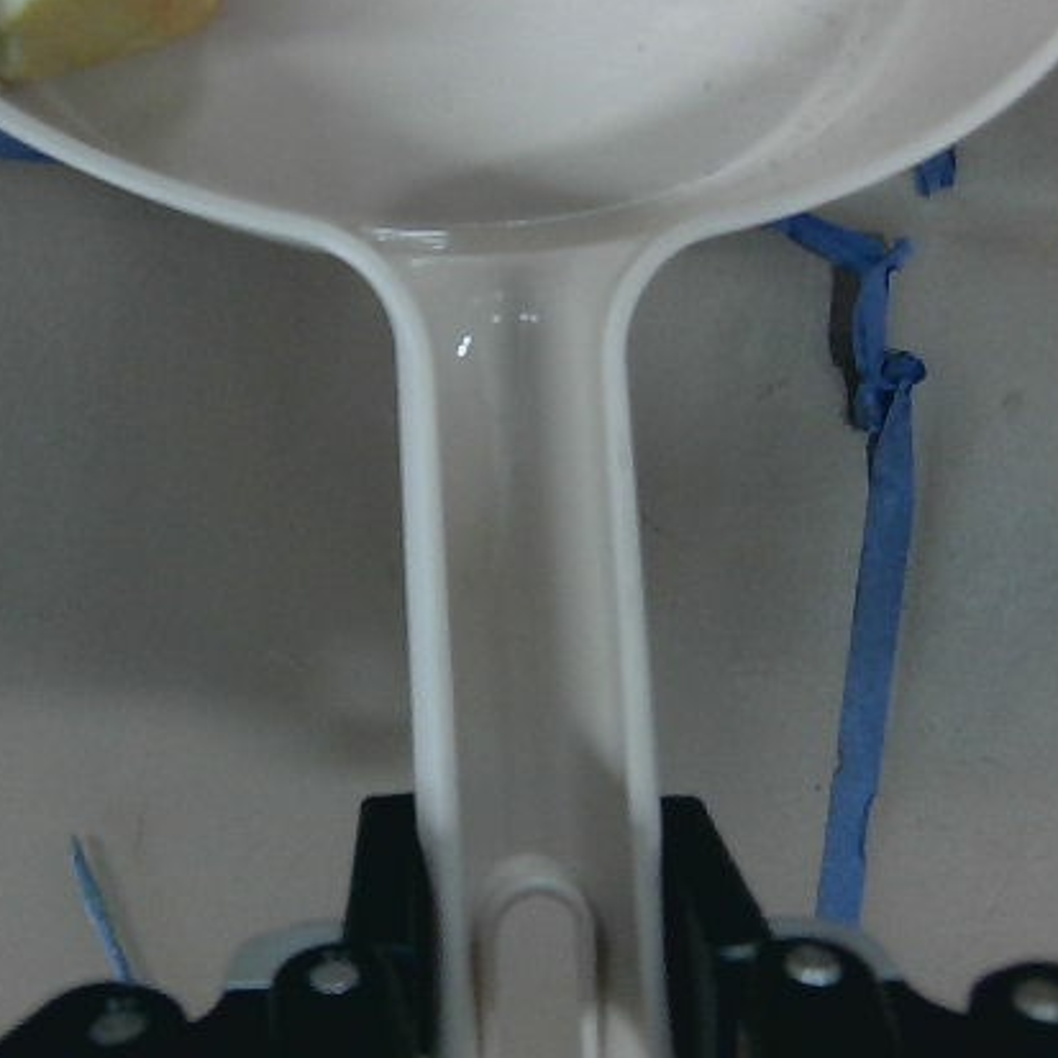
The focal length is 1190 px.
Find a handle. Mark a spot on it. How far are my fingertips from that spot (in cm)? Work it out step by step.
Where the fingertips would meet: at (532, 876), depth ≈ 16.0 cm
Handle: at (539, 797), depth ≈ 15.5 cm
Forward = object depth - fingertip depth = 15.5 - 16.0 = -0.5 cm
Right of the fingertips ≈ 0.1 cm
Down from the fingertips ≈ -1.2 cm
Total distance = √(forward² + right² + down²) = √((-0.5)² + 0.1² + (-1.2)²) = 1.3 cm
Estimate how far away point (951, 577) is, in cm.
25.3
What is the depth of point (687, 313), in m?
0.245
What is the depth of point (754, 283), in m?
0.245
